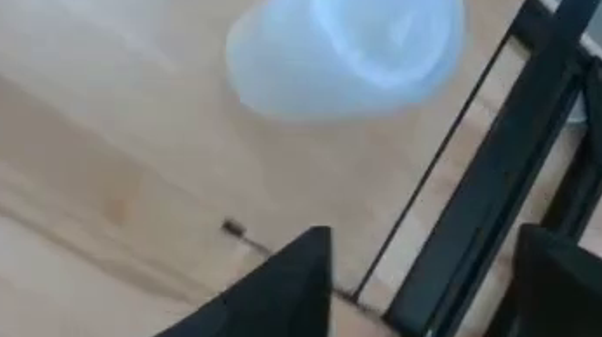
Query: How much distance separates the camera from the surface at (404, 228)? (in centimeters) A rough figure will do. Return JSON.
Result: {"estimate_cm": 17}
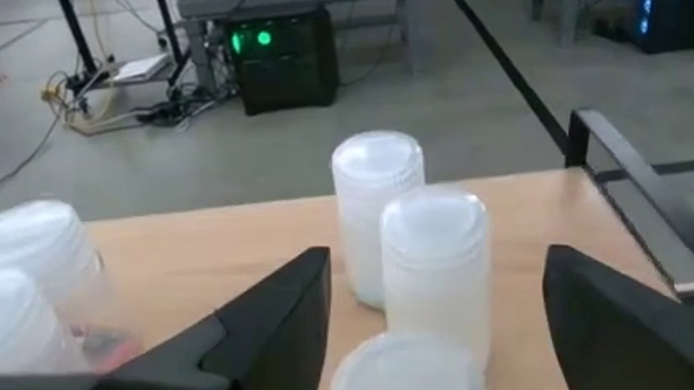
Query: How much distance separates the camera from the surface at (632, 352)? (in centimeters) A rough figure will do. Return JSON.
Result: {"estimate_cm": 7}
